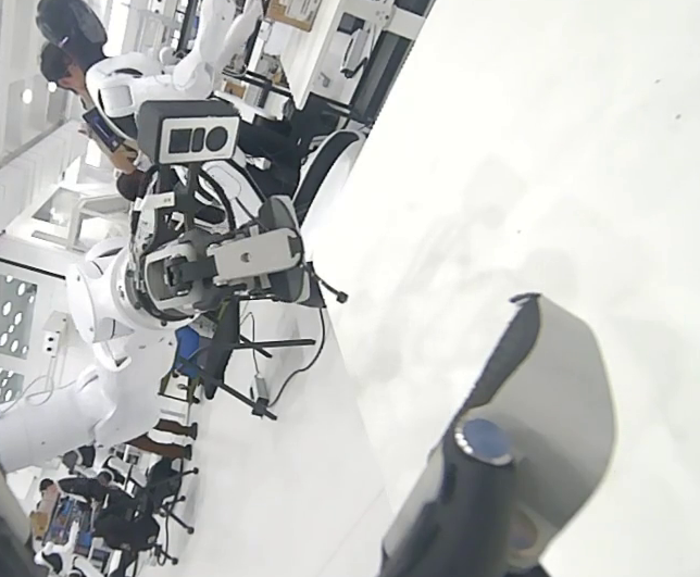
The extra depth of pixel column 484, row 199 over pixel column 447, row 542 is 31.5 centimetres.
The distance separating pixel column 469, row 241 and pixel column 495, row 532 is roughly 32.4 centimetres.
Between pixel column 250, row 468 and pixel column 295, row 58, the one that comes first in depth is pixel column 295, row 58.
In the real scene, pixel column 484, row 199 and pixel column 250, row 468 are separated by 297.0 centimetres, point to point.
